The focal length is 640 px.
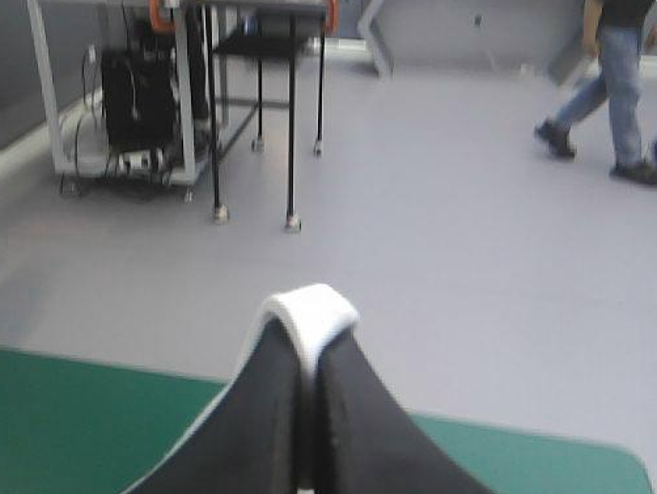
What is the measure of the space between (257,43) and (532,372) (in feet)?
5.101

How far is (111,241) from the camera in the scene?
2.532 meters

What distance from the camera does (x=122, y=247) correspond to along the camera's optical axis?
8.194 ft

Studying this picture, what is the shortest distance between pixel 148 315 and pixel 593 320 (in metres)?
1.490

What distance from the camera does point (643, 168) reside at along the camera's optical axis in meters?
3.128

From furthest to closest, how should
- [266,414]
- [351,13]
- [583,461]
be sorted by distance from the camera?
[351,13] → [583,461] → [266,414]

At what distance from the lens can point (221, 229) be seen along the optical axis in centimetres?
266.5

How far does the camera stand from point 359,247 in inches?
101.95

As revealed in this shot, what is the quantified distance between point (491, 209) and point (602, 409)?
3.984 ft

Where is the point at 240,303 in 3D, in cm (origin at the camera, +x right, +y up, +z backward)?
(-30.3, -19.2, -222.3)

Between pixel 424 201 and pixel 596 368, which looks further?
pixel 424 201

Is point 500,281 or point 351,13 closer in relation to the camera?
point 500,281

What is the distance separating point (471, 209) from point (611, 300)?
2.475 ft

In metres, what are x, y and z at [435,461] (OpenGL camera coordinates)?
(0.012, -0.024, -0.078)

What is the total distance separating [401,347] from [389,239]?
687 millimetres

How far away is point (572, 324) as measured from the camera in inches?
87.96

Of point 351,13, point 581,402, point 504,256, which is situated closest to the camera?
point 581,402

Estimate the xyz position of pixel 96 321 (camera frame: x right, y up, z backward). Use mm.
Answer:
(-750, -240, -2092)

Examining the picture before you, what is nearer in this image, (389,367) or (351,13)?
(389,367)

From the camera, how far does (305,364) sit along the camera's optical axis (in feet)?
0.335

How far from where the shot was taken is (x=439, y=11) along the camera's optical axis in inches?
174.80

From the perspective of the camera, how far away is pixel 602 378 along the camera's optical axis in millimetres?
2010

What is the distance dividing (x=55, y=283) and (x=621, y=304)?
198.0cm
